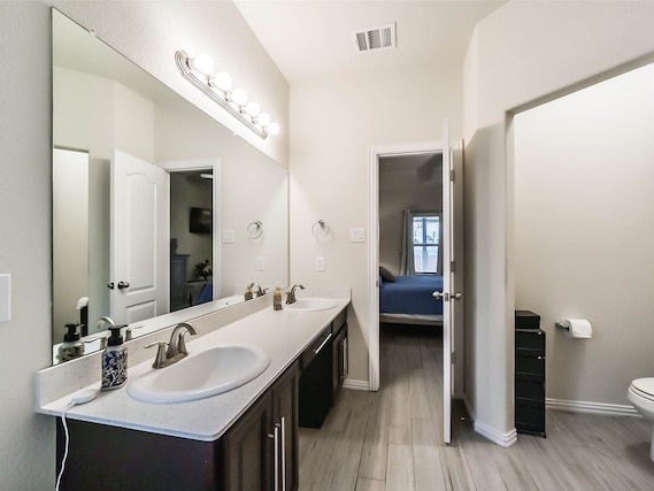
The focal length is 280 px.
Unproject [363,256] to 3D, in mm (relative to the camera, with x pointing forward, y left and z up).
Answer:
(2361, -325, -99)

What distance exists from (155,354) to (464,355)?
2.13 meters

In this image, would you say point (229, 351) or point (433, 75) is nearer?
point (229, 351)

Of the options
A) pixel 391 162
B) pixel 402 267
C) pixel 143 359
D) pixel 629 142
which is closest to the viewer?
pixel 143 359

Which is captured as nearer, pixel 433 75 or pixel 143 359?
pixel 143 359

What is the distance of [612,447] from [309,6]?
10.6 feet

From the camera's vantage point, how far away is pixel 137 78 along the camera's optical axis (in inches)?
45.1

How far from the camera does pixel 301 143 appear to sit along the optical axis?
8.30 feet

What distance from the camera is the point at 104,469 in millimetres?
778

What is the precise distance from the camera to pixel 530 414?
174 centimetres

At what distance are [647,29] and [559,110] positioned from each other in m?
1.03

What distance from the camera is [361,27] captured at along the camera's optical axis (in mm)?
1850

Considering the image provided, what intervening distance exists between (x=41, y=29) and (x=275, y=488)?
64.2 inches

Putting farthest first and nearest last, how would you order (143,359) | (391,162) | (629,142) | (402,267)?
(402,267) > (391,162) > (629,142) > (143,359)

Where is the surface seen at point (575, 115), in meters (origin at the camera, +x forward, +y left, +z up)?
(1.95, -1.83, 0.95)

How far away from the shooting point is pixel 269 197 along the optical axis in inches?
88.5

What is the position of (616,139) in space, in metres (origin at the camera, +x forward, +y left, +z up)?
(1.88, -2.06, 0.75)

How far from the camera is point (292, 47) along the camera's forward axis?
209cm

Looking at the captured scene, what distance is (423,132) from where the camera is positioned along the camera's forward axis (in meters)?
2.25

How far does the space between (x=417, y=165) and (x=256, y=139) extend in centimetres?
338

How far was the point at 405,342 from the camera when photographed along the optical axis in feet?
11.5

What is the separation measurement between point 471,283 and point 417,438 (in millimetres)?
1084

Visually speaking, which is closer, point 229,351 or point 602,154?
point 229,351
